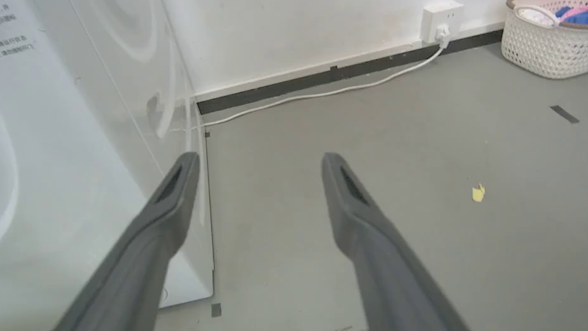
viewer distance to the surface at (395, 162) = 27.0 inches
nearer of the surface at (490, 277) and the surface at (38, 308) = the surface at (38, 308)
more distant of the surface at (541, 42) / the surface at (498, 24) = the surface at (498, 24)
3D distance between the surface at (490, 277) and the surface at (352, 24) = 24.4 inches
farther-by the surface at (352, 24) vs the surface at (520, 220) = 8.7 inches
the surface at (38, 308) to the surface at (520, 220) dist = 30.3 inches
